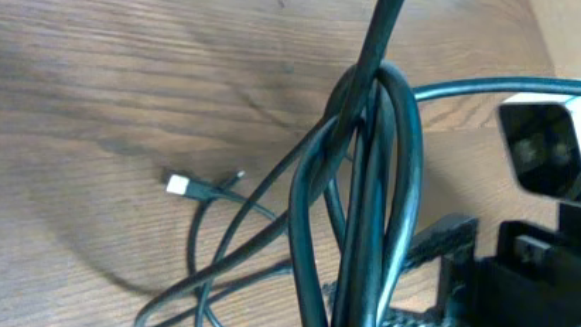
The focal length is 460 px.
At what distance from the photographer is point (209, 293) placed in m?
0.329

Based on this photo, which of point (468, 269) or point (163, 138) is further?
point (163, 138)

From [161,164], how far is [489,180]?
1.467 feet

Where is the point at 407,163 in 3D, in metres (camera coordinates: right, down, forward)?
(0.023, 0.000, 0.087)

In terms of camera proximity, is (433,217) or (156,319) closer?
(156,319)

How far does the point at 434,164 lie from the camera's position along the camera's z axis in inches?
20.98

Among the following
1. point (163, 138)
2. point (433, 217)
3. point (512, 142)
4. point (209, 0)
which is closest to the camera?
point (512, 142)

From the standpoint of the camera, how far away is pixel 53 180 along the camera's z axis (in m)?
0.295

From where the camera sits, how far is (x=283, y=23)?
0.450 meters

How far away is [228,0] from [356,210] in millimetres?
368

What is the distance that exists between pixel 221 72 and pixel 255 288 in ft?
0.577

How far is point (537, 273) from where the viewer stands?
16.8 centimetres

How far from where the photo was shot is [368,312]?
78 millimetres

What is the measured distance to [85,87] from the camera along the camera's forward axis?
323mm

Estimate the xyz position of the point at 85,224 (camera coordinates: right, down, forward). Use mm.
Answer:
(-125, 38, 298)

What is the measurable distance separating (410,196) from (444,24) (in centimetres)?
62.3

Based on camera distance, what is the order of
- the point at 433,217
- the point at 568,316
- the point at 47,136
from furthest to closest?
the point at 433,217, the point at 47,136, the point at 568,316

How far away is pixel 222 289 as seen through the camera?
336 millimetres

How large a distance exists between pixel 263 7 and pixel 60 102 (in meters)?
0.207

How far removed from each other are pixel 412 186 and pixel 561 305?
0.371ft

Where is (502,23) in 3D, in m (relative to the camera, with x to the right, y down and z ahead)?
(0.369, -0.243, 0.770)

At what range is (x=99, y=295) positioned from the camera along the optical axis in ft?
0.952
